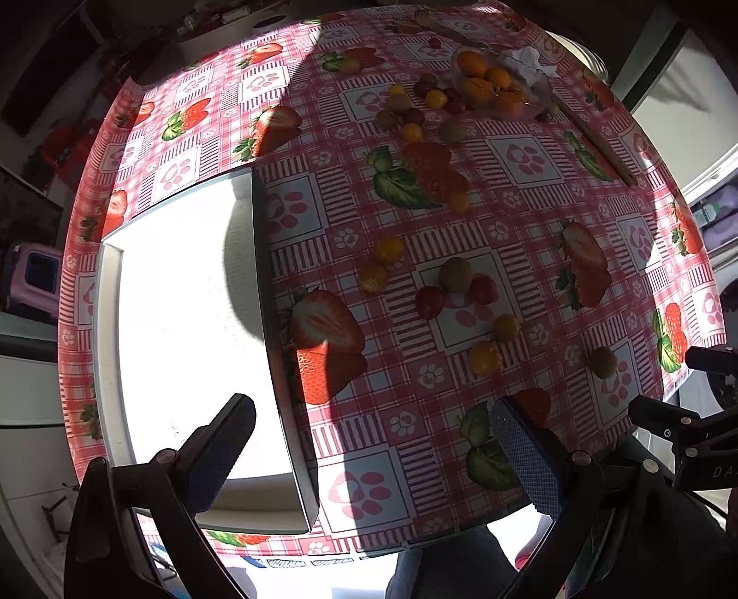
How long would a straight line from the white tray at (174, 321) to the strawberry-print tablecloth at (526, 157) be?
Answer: 377mm.
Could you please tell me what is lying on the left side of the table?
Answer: A shallow white tray
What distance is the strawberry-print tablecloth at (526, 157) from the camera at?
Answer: 232mm.
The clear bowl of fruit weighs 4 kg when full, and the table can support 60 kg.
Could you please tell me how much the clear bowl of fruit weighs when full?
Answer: 4 kg
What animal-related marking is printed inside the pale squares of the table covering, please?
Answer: Pink paw prints
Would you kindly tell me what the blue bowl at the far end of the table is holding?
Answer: The bowl is actually clear rather than blue, and it holds orange fruits.
